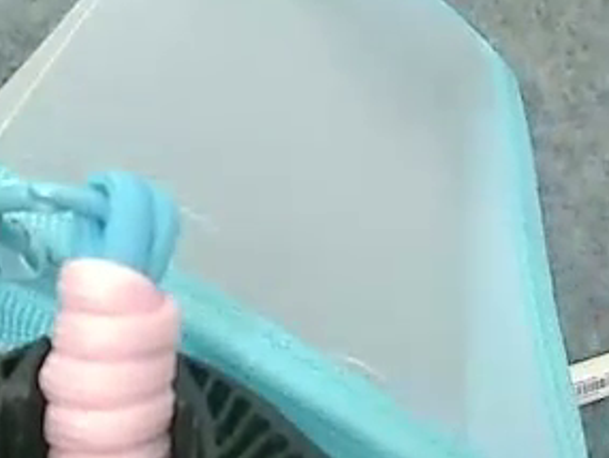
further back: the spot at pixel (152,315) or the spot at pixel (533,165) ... the spot at pixel (533,165)
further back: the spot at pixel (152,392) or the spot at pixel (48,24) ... the spot at pixel (48,24)
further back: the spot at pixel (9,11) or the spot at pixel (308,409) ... the spot at pixel (9,11)
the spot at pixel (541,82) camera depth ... 344 millimetres
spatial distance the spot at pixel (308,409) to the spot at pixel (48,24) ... 164 millimetres
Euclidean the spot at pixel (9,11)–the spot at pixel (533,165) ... 173 millimetres
